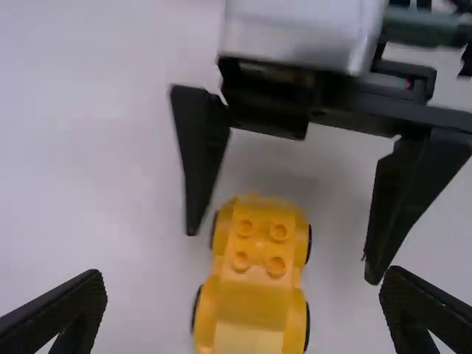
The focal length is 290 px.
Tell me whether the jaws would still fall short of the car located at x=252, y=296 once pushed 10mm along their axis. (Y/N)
Y

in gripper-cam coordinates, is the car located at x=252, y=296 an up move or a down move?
Down

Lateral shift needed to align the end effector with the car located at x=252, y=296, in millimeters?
Right by 4mm

